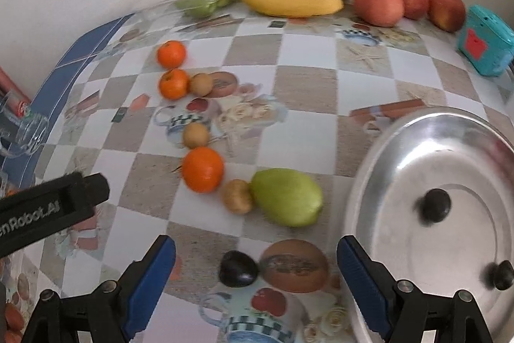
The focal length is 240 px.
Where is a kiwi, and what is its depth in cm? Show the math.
Position in the image: (237, 196)
Edge pixels: (232, 180), (241, 214)
Span in pixels = √((241 - 232)² + (214 - 180)²) = 35 px
Actual span ≈ 2.6 cm
Depth = focal length × actual span / span in pixels = 240 × 2.6 / 35 = 17.8 cm
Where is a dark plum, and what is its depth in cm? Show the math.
Position in the image: (238, 268)
Edge pixels: (219, 264), (258, 277)
Span in pixels = √((258 - 219)² + (277 - 264)²) = 41 px
Actual span ≈ 2.7 cm
Depth = focal length × actual span / span in pixels = 240 × 2.7 / 41 = 15.8 cm
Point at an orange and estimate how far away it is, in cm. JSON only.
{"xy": [203, 169], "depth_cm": 17.3}
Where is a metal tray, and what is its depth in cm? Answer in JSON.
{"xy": [409, 149], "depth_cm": 16.7}
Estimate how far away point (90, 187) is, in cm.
12.0
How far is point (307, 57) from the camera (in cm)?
23.9
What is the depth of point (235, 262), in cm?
15.1
